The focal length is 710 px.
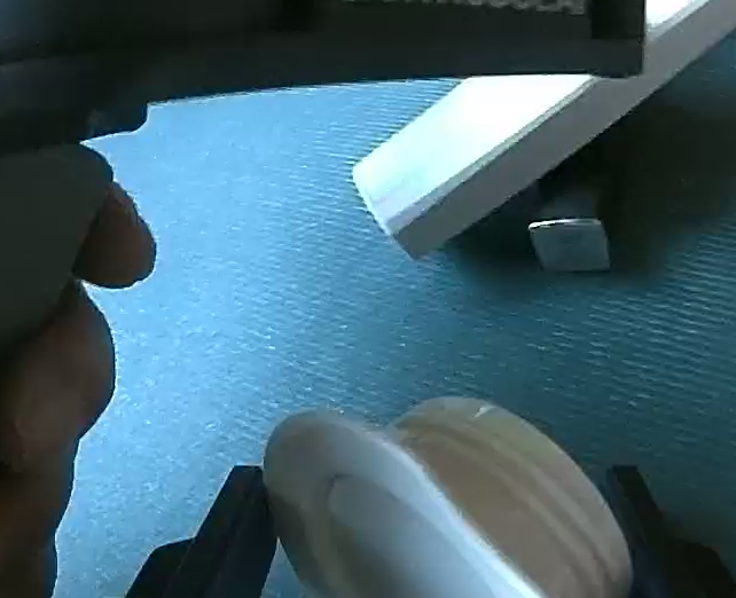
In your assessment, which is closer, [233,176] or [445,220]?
[445,220]

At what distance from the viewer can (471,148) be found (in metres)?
0.147

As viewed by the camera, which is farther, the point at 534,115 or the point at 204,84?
the point at 534,115

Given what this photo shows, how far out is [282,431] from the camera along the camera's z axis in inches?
4.14

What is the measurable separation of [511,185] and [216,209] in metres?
0.098

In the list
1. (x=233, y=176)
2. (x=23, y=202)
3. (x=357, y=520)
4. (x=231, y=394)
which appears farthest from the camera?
(x=233, y=176)

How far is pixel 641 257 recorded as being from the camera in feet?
0.487

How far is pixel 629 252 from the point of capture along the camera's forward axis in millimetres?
150

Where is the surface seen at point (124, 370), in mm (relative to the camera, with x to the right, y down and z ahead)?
(-65, 19, 180)

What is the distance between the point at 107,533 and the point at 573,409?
107mm

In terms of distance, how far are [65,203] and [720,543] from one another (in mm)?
115

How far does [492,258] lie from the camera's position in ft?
0.531

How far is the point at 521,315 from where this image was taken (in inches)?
5.89

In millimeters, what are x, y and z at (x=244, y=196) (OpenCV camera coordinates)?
(-37, -31, 208)

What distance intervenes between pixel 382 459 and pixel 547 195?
8.1cm

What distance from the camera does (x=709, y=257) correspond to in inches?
5.59

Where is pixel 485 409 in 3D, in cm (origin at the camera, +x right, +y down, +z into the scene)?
(1.6, 1.6, 9.7)

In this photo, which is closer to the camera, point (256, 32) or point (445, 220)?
point (256, 32)

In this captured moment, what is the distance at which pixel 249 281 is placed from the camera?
0.184 meters

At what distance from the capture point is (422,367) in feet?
0.492

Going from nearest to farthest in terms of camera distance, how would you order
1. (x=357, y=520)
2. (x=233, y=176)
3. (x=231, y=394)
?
1. (x=357, y=520)
2. (x=231, y=394)
3. (x=233, y=176)

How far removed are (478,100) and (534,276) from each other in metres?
0.042

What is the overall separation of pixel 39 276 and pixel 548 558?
0.245 ft
